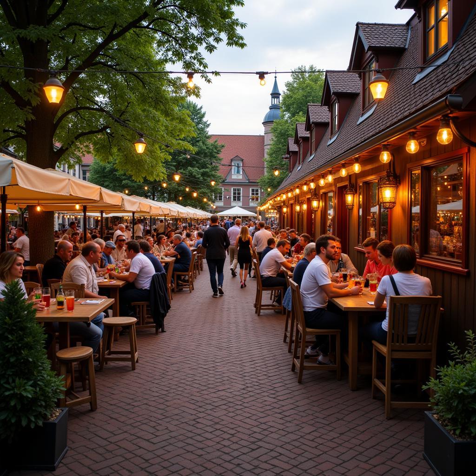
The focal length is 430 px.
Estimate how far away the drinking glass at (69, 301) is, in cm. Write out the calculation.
Opposite edges: (69, 290), (70, 311)
True size ≈ 25.3 cm
Size in pixels = √((70 - 69)² + (311 - 290)²) = 21 px
Distance from the camera = focal length · true size / size in pixels = 430 · 25.3 / 21 = 518.0 cm
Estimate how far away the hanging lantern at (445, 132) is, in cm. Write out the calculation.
Opposite edges: (447, 118), (439, 144)
True size ≈ 32.1 cm
Size in pixels = √((447 - 439)² + (144 - 118)²) = 27 px
Distance from the camera = focal length · true size / size in pixels = 430 · 32.1 / 27 = 511.2 cm
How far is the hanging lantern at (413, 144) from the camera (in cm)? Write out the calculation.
Opposite edges: (412, 131), (412, 154)
True size ≈ 32.5 cm
Size in pixels = 154 - 131 = 23 px
Distance from the camera = focal length · true size / size in pixels = 430 · 32.5 / 23 = 607.6 cm
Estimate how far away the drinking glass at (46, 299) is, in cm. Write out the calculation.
Opposite edges: (46, 287), (46, 308)
True size ≈ 25.5 cm
Size in pixels = 308 - 287 = 21 px
Distance from the camera = focal length · true size / size in pixels = 430 · 25.5 / 21 = 522.1 cm
